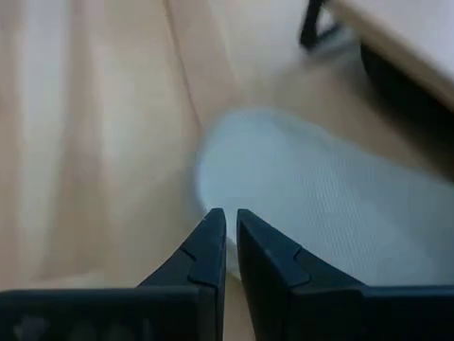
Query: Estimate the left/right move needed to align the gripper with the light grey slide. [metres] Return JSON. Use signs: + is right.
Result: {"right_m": 0.081}
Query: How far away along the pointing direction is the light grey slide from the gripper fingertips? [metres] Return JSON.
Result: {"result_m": 0.035}
